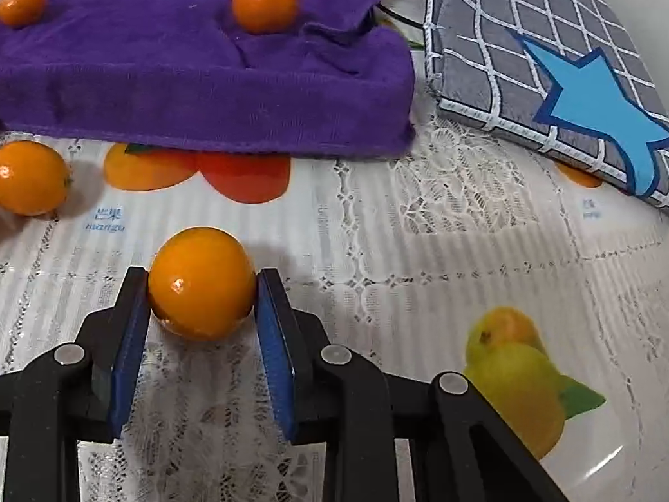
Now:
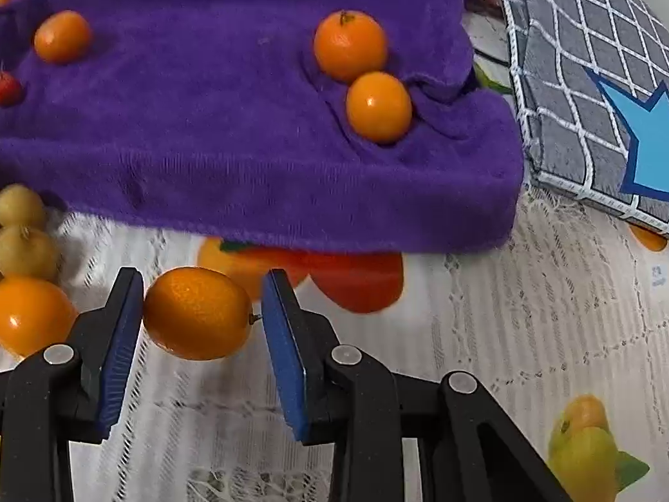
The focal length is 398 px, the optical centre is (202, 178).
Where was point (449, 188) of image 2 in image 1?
[325, 88]
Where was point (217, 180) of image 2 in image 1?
[120, 84]
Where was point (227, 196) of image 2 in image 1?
[129, 99]
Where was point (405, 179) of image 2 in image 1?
[280, 79]
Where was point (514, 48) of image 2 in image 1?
[430, 8]
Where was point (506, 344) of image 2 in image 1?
[403, 244]
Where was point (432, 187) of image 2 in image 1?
[307, 86]
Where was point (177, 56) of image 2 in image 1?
[116, 18]
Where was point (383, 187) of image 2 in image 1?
[260, 86]
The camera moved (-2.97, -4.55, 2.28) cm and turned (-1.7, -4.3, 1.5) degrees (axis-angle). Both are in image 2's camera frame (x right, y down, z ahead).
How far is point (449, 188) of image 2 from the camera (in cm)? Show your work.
Match in image 1: (325, 88)
Lens distortion: too large to triangulate
Depth by eye ≈ 12.3 cm
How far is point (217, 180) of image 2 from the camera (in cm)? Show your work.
Match in image 1: (120, 84)
Lens distortion: small
With the camera's turn undone = (120, 84) rotated by (1.7, 4.3, -1.5) degrees = (148, 75)
Parallax in y = 75 − 180 = -105 px
Pixels from centre = 75 − 178 = -103 px
Depth = (focal length × move down − pixels from centre × move ahead) / parallax = (398 × (-4.55) − (-103) × 2.28) / (-105) = (-1810.9 − (-234.84)) / (-105) = -1576.06 / (-105) = 15.0 cm
